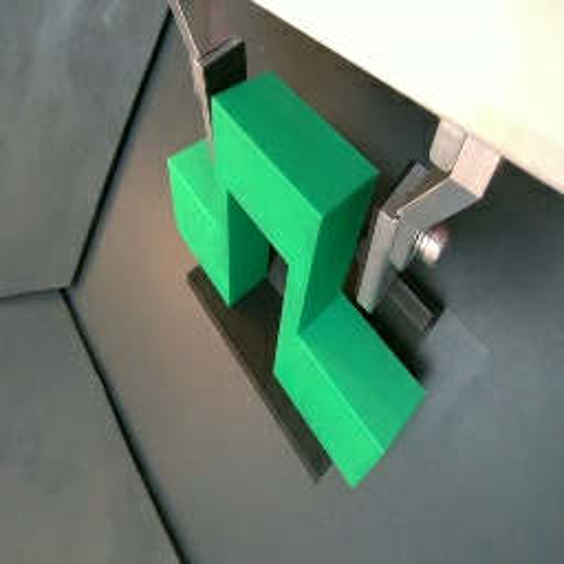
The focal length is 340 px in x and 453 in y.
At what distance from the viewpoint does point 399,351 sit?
0.588 feet

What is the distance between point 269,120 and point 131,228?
22.0 cm

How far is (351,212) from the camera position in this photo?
0.123 metres

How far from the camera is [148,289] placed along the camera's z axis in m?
0.295

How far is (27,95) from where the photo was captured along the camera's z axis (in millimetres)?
289

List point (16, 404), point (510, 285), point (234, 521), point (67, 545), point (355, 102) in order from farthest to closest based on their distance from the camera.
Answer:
point (16, 404) > point (67, 545) > point (234, 521) > point (355, 102) > point (510, 285)

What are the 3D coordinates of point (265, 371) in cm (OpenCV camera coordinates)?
(-0.6, 3.8, 19.3)

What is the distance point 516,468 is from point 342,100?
0.170 m

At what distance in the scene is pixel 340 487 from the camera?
0.666ft

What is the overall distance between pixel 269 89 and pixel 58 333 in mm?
311

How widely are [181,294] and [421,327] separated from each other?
192mm

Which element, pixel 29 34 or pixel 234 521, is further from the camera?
pixel 29 34

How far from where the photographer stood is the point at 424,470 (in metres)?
0.179

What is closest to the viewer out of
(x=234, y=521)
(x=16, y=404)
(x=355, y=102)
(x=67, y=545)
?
(x=355, y=102)

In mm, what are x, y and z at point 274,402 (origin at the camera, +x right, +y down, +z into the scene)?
(-1, 49, 185)

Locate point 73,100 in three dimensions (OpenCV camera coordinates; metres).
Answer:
(-0.173, -0.117, 0.292)

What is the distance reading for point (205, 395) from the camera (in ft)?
0.852

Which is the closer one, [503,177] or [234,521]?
[503,177]

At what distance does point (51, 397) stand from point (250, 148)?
0.975 ft

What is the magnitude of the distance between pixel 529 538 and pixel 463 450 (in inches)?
1.42

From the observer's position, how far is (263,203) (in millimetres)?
133

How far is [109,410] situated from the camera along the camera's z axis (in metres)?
0.311

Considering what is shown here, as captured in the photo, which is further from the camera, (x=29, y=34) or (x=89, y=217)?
(x=89, y=217)
